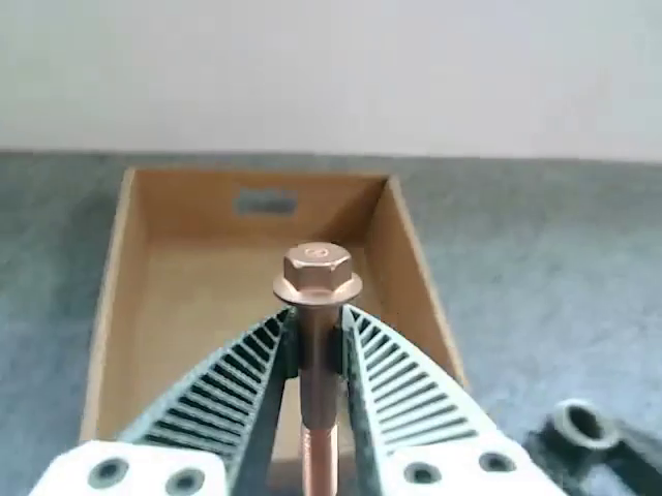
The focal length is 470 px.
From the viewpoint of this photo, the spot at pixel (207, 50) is 0.360 metres away.
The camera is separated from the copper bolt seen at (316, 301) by 0.103 metres.
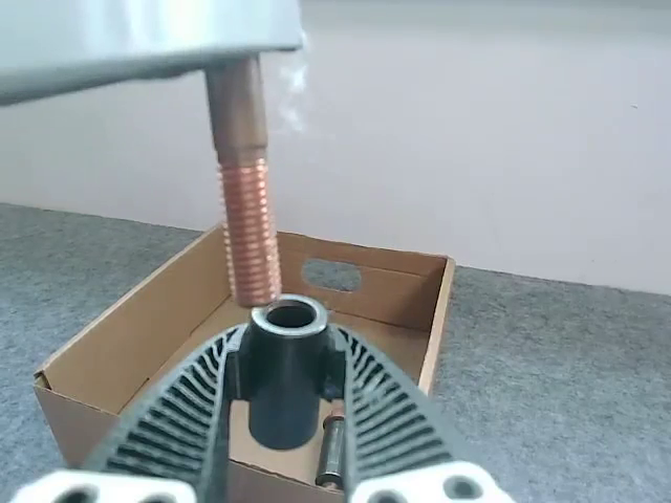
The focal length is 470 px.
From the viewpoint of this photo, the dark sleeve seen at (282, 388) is 0.111 metres away.
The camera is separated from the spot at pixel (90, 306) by 0.412 metres.
